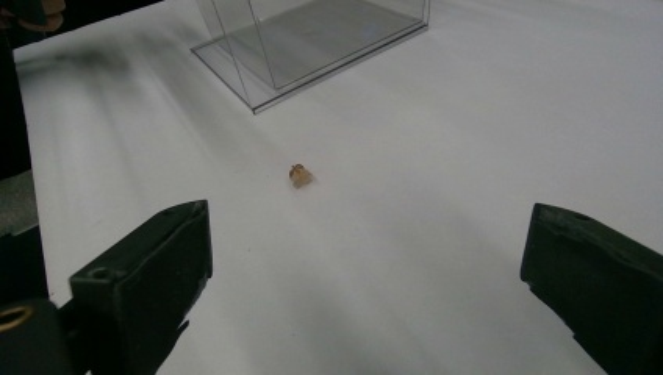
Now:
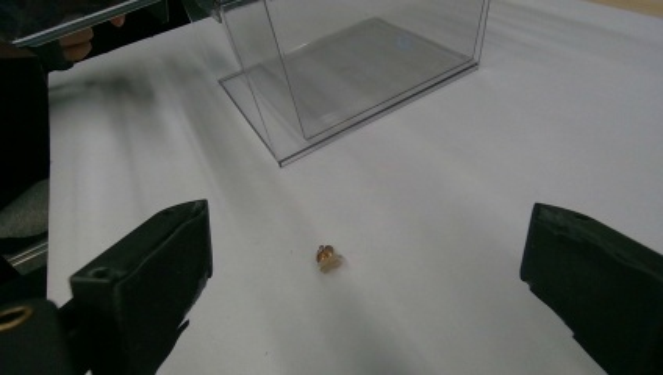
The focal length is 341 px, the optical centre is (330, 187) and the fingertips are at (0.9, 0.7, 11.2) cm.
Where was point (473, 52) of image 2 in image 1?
[422, 15]
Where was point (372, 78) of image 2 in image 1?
[333, 39]
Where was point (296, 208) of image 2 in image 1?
[270, 144]
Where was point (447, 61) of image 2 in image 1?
[400, 24]
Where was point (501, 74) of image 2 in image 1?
[449, 33]
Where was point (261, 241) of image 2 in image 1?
[240, 171]
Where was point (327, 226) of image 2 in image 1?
[298, 154]
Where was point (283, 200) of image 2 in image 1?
[258, 139]
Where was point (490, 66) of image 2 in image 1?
[438, 27]
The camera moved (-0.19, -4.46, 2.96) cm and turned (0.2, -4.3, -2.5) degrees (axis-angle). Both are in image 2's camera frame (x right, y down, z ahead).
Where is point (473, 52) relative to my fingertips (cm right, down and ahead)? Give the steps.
Same point in image 1: (422, 15)
Lens distortion: small
With the camera's turn undone = (422, 15) rotated by (-0.2, 4.3, 2.5) degrees = (458, 17)
Disparity in y = 17 − 52 = -35 px
Pixels from centre = 17 − 187 = -170 px
Depth = (focal length × move down − pixels from centre × move ahead) / disparity = (341 × (-4.46) − (-170) × 2.96) / (-35) = (-1520.86 − (-503.2)) / (-35) = -1017.66 / (-35) = 29.1 cm
Right of the camera = (x − centre x) × depth / focal length = (473 − 330) × 29.1 / 341 = 12.2 cm
Down from the camera = (y − centre y) × depth / focal length = (52 − 187) × 29.1 / 341 = -11.5 cm
Offset = (right, down, depth) − fingertips = (12.2, -11.5, 29.1) − (0.9, 0.7, 11.2) = (11.3, -12.2, 17.9) cm
Would closing now pinch that exact spot? no
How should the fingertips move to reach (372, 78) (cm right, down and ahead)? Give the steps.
Same point in image 1: (333, 39)
Lens distortion: small
With the camera's turn undone = (333, 39) rotated by (-0.2, 4.3, 2.5) degrees = (365, 41)
Disparity in y = 41 − 78 = -37 px
Pixels from centre = 41 − 187 = -146 px
Depth = (focal length × move down − pixels from centre × move ahead) / disparity = (341 × (-4.46) − (-146) × 2.96) / (-37) = (-1520.86 − (-432.16)) / (-37) = -1088.7 / (-37) = 29.4 cm
Right of the camera = (x − centre x) × depth / focal length = (372 − 330) × 29.4 / 341 = 3.6 cm
Down from the camera = (y − centre y) × depth / focal length = (78 − 187) × 29.4 / 341 = -9.4 cm
Offset = (right, down, depth) − fingertips = (3.6, -9.4, 29.4) − (0.9, 0.7, 11.2) = (2.7, -10.1, 18.2) cm
Would closing now pinch that exact spot? no
